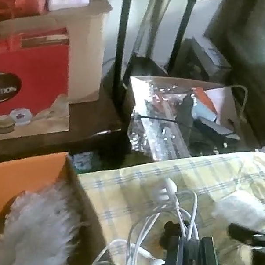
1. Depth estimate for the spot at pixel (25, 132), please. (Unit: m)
about 0.623m
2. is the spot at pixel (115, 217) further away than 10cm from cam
yep
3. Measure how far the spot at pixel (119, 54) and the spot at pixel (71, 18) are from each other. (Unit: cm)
about 33.4cm
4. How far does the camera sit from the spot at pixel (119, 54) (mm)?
about 876mm
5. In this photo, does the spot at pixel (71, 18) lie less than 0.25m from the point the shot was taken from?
nope
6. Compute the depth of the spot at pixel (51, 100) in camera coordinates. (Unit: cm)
about 58.5cm
